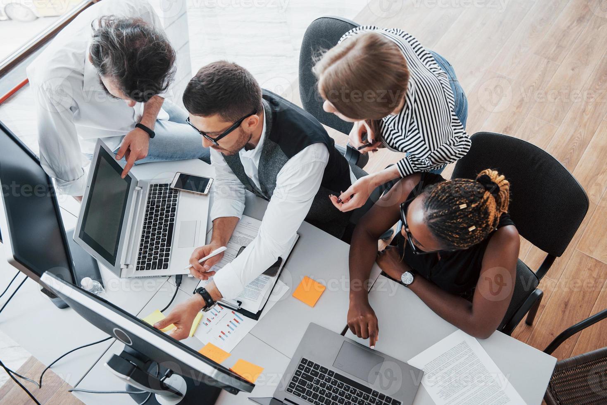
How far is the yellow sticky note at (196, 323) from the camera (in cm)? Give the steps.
Opposite edges: (201, 312), (189, 337)
Real span ≈ 9.8 cm
Span in the image = √((201 - 189)² + (337 - 312)²) = 28 px
Focal length ≈ 420 px
Distance from the camera = focal length · real span / span in the image = 420 · 9.8 / 28 = 147.0 cm
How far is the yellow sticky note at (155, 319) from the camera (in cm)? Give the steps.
Opposite edges: (149, 314), (174, 330)
Real span ≈ 10.5 cm
Span in the image = √((174 - 149)² + (330 - 314)²) = 30 px
Distance from the camera = focal length · real span / span in the image = 420 · 10.5 / 30 = 147.0 cm
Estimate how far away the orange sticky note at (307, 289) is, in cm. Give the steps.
Opposite edges: (298, 284), (319, 298)
Real span ≈ 9.4 cm
Span in the image = √((319 - 298)² + (298 - 284)²) = 25 px
Distance from the camera = focal length · real span / span in the image = 420 · 9.4 / 25 = 157.9 cm
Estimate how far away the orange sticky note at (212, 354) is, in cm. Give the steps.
Opposite edges: (202, 347), (225, 359)
Real span ≈ 8.9 cm
Span in the image = √((225 - 202)² + (359 - 347)²) = 26 px
Distance from the camera = focal length · real span / span in the image = 420 · 8.9 / 26 = 143.8 cm
